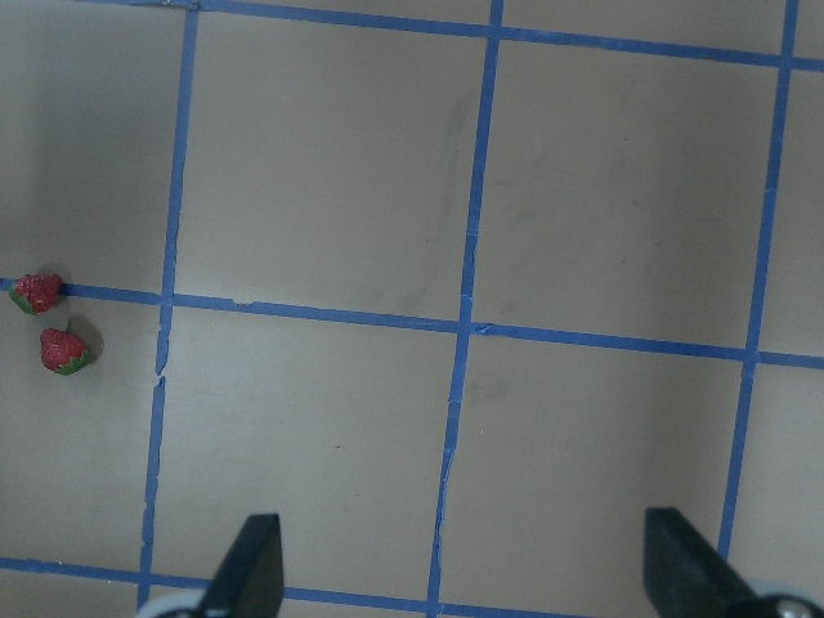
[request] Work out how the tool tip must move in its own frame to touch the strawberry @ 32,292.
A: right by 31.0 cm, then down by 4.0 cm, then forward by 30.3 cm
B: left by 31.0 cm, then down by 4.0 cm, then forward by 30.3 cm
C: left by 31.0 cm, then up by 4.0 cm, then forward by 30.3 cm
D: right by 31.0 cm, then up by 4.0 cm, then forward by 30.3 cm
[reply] C
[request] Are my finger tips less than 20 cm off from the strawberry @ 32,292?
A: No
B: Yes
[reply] A
